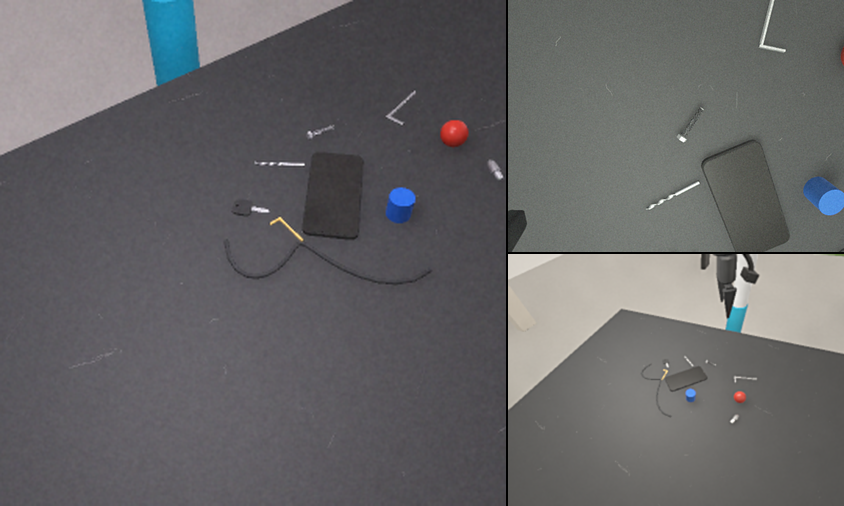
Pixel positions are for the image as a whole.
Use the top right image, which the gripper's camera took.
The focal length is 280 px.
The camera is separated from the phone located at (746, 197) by 32.1 cm.
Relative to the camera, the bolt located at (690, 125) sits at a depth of 29.1 cm.
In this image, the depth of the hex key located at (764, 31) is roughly 27.7 cm.
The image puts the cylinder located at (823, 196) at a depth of 30.4 cm.
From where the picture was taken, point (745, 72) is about 29.0 cm away.
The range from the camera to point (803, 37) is 28.6 cm.
